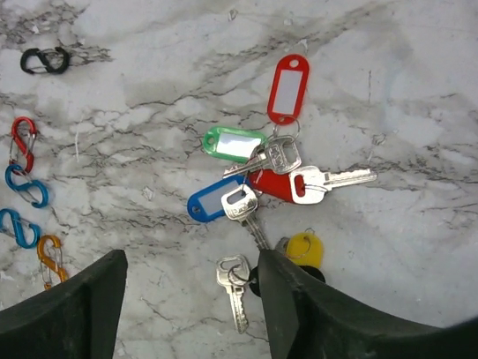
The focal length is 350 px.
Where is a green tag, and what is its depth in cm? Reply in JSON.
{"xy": [233, 145], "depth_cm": 24.2}
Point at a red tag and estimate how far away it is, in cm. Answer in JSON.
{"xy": [291, 72], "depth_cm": 23.2}
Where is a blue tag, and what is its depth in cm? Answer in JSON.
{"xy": [205, 203], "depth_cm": 24.5}
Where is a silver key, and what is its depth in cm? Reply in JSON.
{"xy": [318, 183], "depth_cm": 22.1}
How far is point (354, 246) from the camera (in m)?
0.217
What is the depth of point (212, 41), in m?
0.255
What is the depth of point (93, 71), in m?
0.287
